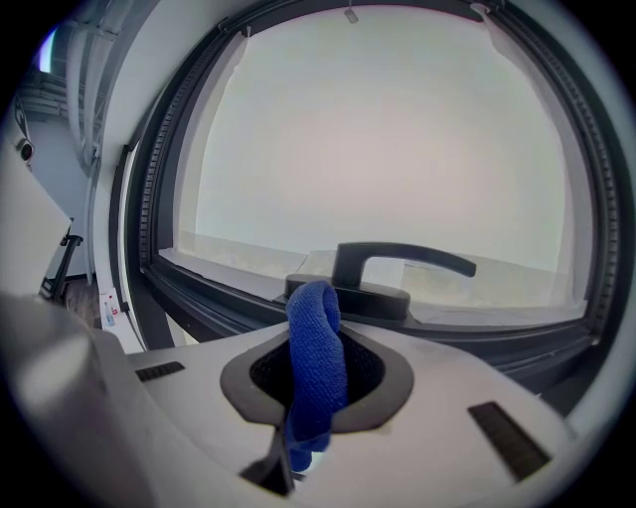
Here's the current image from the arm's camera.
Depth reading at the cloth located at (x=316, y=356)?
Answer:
0.060 meters
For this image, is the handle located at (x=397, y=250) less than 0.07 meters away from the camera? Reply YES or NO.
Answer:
NO
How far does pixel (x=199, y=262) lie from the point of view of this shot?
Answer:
0.221 meters
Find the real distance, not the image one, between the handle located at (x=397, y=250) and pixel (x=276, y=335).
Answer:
0.109 meters
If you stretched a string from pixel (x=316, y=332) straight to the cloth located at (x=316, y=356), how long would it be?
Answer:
0.011 meters
